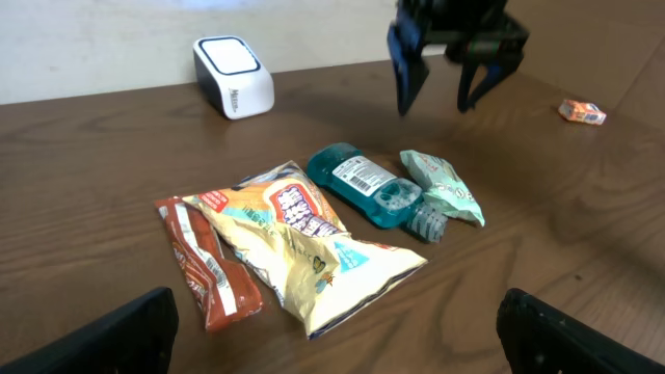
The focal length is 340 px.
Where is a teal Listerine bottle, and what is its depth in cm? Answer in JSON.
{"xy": [384, 195], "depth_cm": 36.7}
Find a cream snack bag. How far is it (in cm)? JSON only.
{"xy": [328, 273], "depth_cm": 24.4}
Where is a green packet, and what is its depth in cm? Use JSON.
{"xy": [449, 196], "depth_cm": 37.8}
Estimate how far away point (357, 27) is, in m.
0.74
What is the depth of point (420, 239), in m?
0.38
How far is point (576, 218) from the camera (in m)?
0.45
